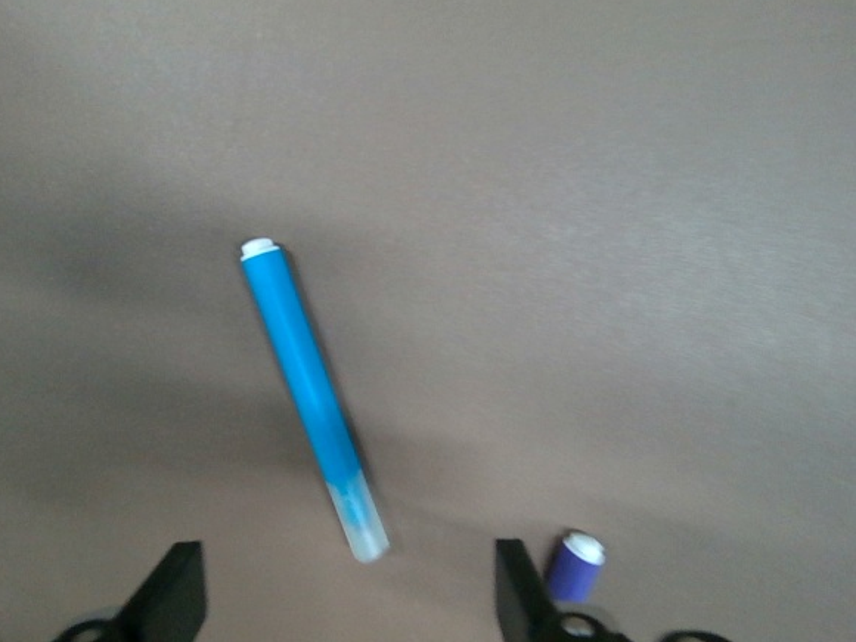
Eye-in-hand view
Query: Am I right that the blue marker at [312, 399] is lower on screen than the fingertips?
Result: No
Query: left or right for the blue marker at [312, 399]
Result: Left
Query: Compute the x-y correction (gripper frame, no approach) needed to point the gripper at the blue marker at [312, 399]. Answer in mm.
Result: Left 17mm and up 35mm
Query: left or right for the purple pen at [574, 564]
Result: Right
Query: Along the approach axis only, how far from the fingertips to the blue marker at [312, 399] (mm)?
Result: ~56mm
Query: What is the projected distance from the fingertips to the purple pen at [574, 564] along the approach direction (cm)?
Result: ~5.4cm
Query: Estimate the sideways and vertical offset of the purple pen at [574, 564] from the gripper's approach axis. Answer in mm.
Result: Right 84mm and down 31mm
